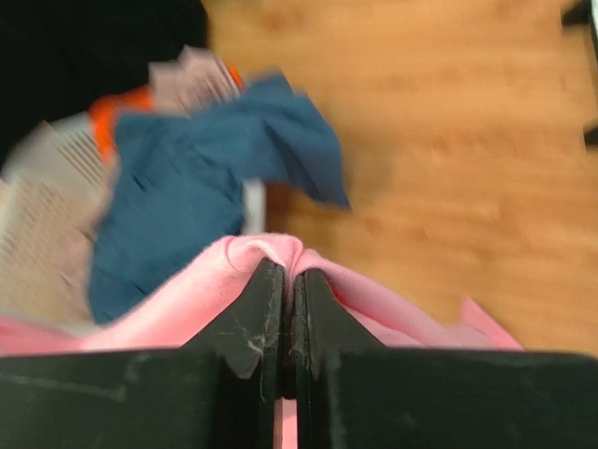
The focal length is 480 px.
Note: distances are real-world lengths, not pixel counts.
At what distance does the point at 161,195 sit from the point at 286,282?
389 mm

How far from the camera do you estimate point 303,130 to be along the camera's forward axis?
423 millimetres

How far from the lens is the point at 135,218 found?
1.643 feet

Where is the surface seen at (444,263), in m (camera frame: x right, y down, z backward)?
(0.132, 0.036, -0.441)

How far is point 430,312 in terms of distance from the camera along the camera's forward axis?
16.96 inches

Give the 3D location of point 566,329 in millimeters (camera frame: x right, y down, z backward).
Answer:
(215, 85, -390)

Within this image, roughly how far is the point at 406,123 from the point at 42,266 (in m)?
0.460

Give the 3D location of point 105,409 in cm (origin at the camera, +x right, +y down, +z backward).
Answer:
(-1.3, 1.2, -3.2)

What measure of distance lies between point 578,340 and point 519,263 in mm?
75

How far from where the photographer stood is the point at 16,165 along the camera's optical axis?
0.586 meters

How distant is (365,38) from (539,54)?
0.190 metres

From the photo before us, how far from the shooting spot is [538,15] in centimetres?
49.6

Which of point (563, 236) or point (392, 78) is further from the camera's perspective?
point (392, 78)

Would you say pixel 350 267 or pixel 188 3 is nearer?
pixel 350 267

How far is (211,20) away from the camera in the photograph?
26.16 inches

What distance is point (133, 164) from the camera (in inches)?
20.16

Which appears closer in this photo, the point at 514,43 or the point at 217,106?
the point at 217,106

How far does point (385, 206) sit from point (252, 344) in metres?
0.411

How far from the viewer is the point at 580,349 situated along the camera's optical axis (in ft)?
1.253

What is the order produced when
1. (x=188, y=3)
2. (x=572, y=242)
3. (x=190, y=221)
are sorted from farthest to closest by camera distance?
1. (x=188, y=3)
2. (x=190, y=221)
3. (x=572, y=242)

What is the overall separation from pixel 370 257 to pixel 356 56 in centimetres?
24.5

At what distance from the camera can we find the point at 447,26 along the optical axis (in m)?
0.530

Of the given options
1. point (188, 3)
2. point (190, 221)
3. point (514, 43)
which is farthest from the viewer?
point (188, 3)
